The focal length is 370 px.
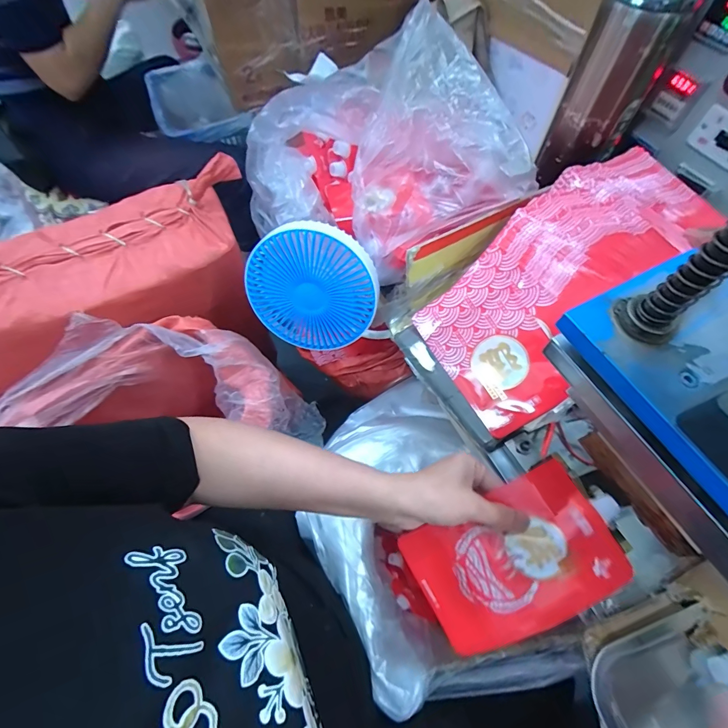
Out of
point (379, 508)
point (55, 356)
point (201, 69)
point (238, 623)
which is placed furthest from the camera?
point (201, 69)

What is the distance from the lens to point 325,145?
57.1 cm

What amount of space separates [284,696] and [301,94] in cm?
58.8

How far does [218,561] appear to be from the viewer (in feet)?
0.77

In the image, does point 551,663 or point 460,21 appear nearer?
point 551,663

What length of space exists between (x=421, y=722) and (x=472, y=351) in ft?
1.38

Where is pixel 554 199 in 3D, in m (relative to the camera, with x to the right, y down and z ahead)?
(0.234, -0.201, 0.456)

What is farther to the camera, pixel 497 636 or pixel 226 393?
pixel 226 393

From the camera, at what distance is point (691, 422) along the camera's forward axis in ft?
0.63

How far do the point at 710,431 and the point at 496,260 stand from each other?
0.30m

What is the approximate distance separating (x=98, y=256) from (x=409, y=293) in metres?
0.44

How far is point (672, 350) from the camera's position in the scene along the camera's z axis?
0.723 ft

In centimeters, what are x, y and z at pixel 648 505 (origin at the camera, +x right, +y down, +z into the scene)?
(21.2, 10.6, 27.7)

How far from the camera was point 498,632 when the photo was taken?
13.03 inches

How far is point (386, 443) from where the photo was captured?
504 mm

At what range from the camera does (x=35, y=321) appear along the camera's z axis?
0.48m

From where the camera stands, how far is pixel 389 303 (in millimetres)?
492

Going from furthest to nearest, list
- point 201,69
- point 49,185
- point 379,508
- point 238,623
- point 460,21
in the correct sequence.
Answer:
point 201,69
point 49,185
point 460,21
point 379,508
point 238,623

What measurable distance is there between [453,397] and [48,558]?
1.174 feet

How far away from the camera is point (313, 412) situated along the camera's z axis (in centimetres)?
61.7

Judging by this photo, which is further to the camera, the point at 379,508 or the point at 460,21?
the point at 460,21

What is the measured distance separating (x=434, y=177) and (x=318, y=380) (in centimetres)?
86.6

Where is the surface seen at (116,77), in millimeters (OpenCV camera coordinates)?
(-813, -940, 1220)
